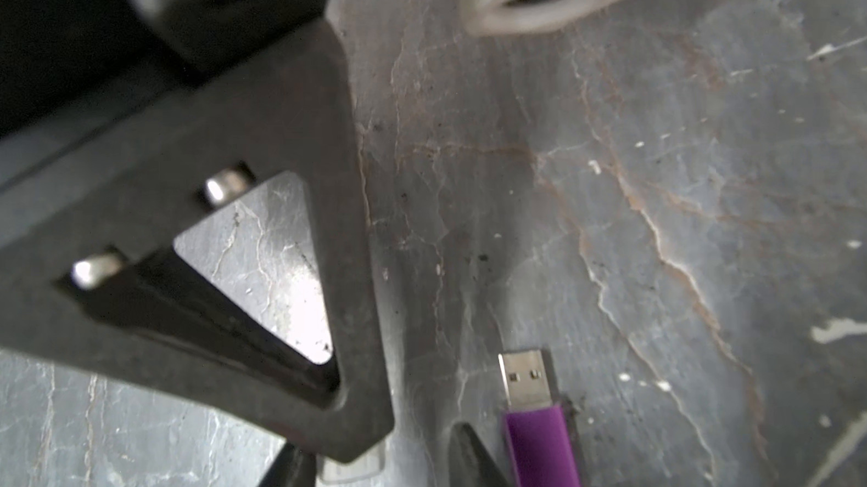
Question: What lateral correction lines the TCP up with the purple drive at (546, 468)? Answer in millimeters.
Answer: Right: 43 mm

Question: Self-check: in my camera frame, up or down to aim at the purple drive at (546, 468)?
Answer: Down

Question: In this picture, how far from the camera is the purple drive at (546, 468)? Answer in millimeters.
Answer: 102 mm

